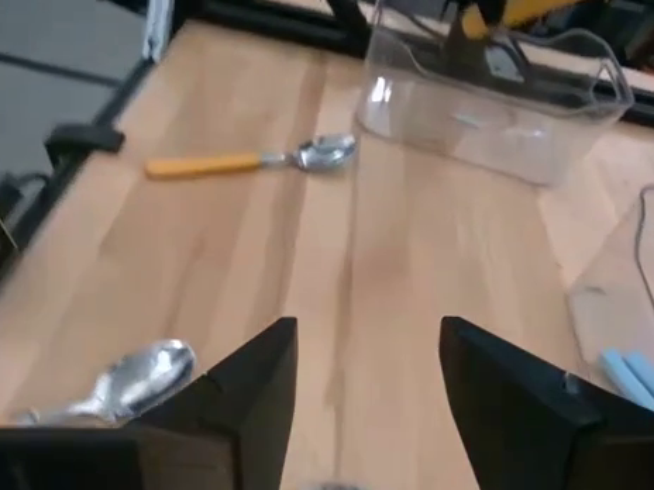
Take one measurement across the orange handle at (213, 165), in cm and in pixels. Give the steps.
Actual span: about 9.7 cm
Edge pixels: (145, 170), (261, 162)
Span in the image = sqrt((261 - 145)^2 + (170 - 162)^2) = 116 px
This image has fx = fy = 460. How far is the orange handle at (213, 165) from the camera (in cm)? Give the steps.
Distance from the camera = focal length * actual span / span in the image = 460 * 9.7 / 116 = 38.5 cm
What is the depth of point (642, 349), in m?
0.35
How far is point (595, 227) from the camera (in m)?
0.44
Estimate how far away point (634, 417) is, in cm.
6.1
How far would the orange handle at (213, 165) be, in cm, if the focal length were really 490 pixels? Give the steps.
Distance from the camera = focal length * actual span / span in the image = 490 * 9.7 / 116 = 41.0 cm
